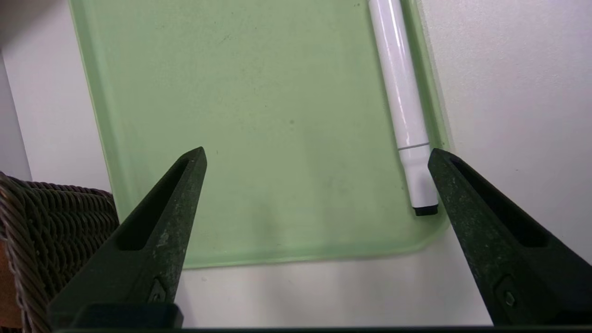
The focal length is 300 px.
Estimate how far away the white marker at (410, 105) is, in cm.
15.0
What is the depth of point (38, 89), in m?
0.324
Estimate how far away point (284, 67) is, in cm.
19.3
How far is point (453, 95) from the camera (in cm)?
15.5
